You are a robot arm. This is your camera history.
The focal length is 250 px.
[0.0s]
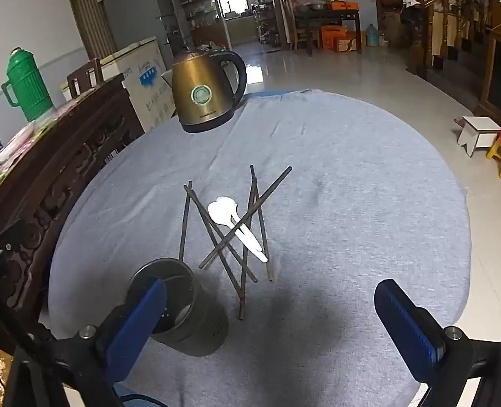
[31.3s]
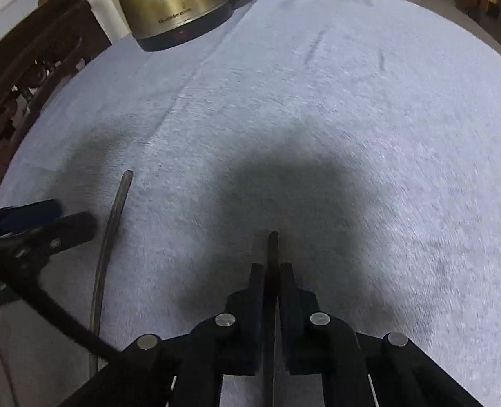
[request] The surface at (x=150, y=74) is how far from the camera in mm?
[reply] That's 250 millimetres.
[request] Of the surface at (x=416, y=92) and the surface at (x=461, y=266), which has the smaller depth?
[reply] The surface at (x=461, y=266) sits closer.
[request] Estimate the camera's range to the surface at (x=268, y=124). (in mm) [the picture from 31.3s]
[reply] I'd estimate 171 millimetres.
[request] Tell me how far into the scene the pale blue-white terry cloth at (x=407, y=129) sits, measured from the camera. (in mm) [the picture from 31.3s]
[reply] That's 144 millimetres.
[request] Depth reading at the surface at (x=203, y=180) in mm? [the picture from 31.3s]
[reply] It's 162 millimetres away.
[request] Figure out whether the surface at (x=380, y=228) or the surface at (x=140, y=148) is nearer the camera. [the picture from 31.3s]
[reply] The surface at (x=380, y=228), I think.
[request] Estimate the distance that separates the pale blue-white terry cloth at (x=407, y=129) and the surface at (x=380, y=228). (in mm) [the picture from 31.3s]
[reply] ~79 millimetres
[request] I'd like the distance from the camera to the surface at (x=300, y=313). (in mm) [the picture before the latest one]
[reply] Depth: 266 millimetres.
